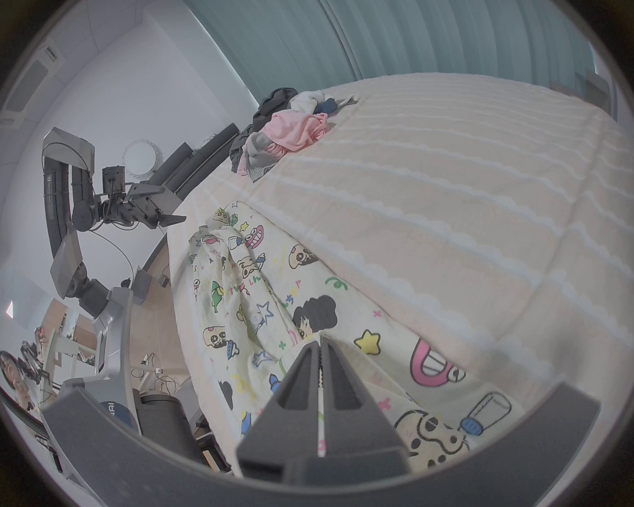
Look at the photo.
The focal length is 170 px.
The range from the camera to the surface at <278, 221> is 11.3 inches.
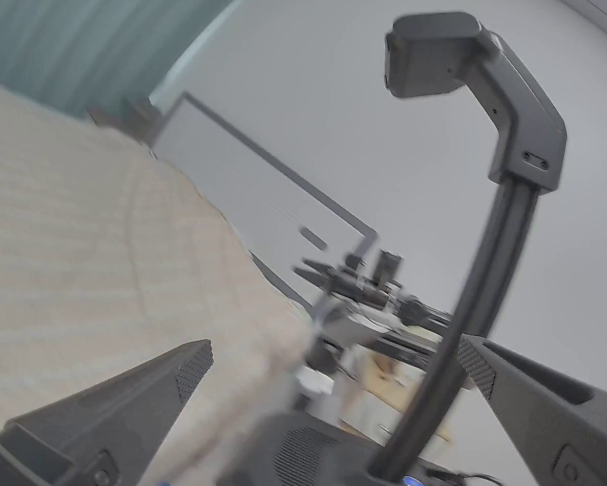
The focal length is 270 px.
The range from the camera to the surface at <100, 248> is 22.6 inches.
